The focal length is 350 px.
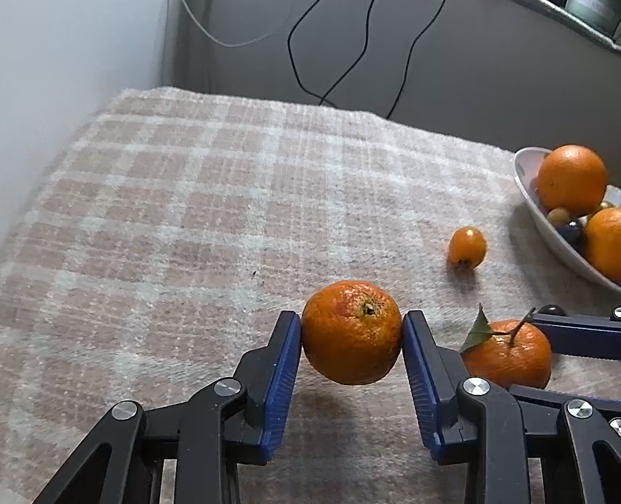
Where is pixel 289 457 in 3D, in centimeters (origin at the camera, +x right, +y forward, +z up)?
(-1.0, 12.1, -8.0)

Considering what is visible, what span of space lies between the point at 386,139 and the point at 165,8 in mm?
358

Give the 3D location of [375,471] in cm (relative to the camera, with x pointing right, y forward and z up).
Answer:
(2.4, 12.1, -8.9)

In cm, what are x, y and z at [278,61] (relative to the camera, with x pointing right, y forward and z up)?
(-5.8, 50.7, 30.4)

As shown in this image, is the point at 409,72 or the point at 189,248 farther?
the point at 409,72

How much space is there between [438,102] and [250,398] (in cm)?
62.6

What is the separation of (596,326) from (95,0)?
0.413 m

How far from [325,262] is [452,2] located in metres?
0.505

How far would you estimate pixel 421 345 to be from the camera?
97 mm

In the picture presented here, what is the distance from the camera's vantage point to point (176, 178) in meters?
0.213

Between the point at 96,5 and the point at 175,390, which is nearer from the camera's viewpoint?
the point at 175,390

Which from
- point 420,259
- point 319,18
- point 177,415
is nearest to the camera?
point 177,415

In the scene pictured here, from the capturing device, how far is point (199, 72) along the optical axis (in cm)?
52.9

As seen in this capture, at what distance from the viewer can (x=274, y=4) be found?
1.437 ft

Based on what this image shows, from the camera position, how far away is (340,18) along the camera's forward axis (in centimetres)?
44.7

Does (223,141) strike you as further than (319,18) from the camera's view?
No

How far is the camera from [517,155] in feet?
0.838

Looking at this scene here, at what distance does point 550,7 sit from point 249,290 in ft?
2.193

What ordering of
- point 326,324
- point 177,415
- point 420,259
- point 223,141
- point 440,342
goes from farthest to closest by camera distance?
point 223,141, point 420,259, point 440,342, point 326,324, point 177,415

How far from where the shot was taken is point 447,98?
1.841 feet

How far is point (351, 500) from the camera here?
0.112m

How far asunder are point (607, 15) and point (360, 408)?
84.2 cm

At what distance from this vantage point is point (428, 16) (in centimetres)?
44.0
